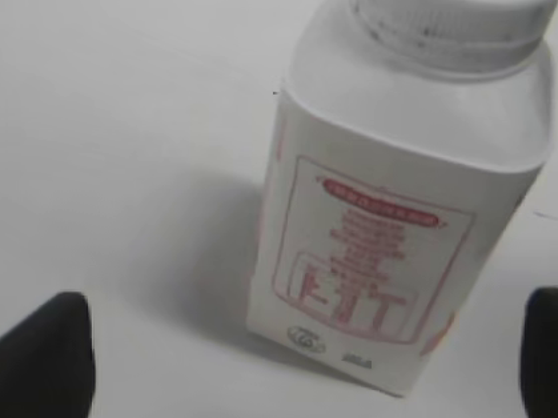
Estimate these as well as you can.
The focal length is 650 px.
How far is the point at (341, 103) from the point at (11, 15)? I need it in centimetres. Tell me briefly. -> roughly 19.0 cm
Does the point at (501, 216) or the point at (124, 33) sit farther from the camera? Tell me briefly. -> The point at (124, 33), by depth.
How far does the camera sit from the point at (11, 15)? I need it in centimetres. Tell me briefly. -> Maybe 25.9 cm.
Which lies at a shorter distance from the camera: the point at (43, 233) or the point at (381, 125)? Answer in a sentence. -> The nearer one is the point at (381, 125).
Taking depth into account, what's the distance between the point at (124, 33) and the point at (247, 97)? I need it in centimetres. Tell me briefly. -> About 6.0 cm, straight-line.
